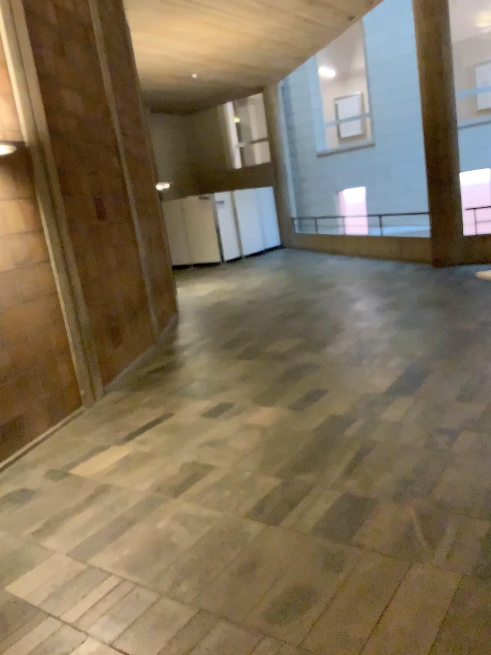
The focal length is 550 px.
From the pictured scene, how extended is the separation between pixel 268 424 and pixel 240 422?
0.77ft

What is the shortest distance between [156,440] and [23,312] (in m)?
1.40

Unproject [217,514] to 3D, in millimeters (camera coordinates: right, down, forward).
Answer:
(-150, 973, 2844)

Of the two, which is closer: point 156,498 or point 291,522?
point 291,522

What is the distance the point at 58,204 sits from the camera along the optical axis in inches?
181

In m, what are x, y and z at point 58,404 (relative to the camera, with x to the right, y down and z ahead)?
(-1.51, 0.63, 4.43)

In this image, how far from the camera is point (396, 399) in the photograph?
13.1 ft

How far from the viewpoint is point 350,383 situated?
14.6ft

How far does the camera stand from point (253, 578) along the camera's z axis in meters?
2.32

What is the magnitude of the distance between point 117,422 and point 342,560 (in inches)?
97.9

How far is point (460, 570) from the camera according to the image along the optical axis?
2199 mm

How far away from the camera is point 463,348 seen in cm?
488

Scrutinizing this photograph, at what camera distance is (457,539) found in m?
2.38

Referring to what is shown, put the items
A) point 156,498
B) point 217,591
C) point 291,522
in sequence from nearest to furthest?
point 217,591 → point 291,522 → point 156,498

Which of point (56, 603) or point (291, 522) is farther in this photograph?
point (291, 522)

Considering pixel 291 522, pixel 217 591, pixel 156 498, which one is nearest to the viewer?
pixel 217 591

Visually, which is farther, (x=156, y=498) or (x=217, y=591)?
(x=156, y=498)

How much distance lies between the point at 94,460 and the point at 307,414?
1.50 meters

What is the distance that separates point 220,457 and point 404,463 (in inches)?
44.3

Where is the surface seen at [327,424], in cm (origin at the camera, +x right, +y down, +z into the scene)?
(55, 67, 375)

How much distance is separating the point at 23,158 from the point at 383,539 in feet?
12.1

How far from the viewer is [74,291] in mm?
4703

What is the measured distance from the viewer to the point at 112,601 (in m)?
2.31
